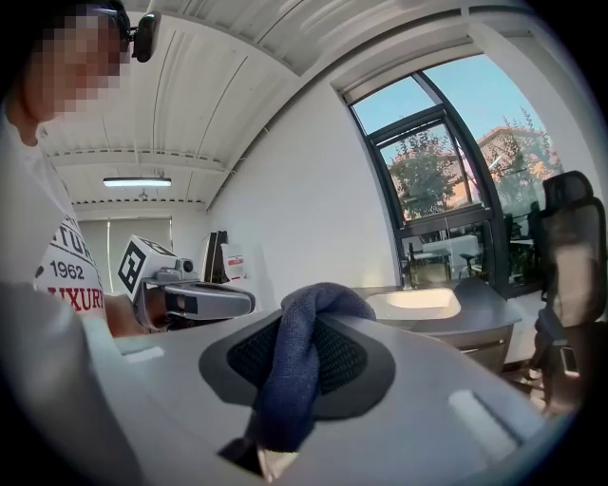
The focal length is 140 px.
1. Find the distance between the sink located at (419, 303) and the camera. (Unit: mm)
609 millimeters
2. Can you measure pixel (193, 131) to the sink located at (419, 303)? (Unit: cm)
306 centimeters
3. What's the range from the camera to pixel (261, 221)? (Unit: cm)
188 centimeters
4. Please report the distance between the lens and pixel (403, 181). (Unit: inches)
40 inches
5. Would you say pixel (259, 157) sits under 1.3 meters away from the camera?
no
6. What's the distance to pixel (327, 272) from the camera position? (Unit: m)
1.21 meters
